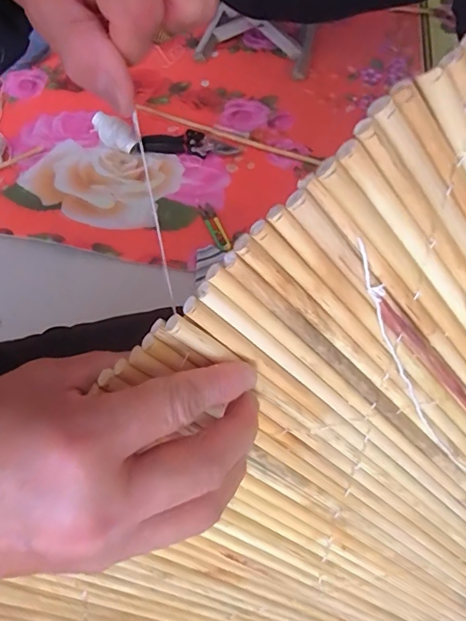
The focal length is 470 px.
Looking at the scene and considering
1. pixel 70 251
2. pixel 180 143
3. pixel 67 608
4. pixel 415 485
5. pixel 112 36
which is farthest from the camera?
pixel 180 143

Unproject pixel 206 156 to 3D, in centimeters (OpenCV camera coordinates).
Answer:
(-6.0, -31.4, 94.5)

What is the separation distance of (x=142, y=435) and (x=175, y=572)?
15.7 cm

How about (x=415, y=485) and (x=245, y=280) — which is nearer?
(x=245, y=280)

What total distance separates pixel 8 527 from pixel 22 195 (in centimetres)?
85.2

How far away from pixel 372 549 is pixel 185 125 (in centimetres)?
87.6

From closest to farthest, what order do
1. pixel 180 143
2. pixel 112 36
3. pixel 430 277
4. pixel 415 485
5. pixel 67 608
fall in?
pixel 112 36
pixel 430 277
pixel 67 608
pixel 415 485
pixel 180 143

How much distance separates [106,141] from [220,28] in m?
0.46

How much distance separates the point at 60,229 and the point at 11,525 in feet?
2.46

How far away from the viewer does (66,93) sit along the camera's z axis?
101.7 cm

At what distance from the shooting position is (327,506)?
0.28m

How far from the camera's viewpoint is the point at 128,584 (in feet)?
0.86

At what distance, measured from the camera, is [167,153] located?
941 millimetres

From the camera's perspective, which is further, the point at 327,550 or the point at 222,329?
the point at 327,550

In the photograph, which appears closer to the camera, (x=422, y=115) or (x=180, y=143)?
(x=422, y=115)

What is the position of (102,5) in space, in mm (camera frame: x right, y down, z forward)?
(-48, -111, 163)

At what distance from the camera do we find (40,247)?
79.6 cm

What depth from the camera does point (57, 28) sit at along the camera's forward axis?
17.3 cm

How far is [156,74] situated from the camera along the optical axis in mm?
1057

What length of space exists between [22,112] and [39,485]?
1041 mm

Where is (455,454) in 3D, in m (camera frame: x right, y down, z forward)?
(0.125, 0.082, 0.293)

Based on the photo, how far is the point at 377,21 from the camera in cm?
129.0

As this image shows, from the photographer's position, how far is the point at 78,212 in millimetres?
848
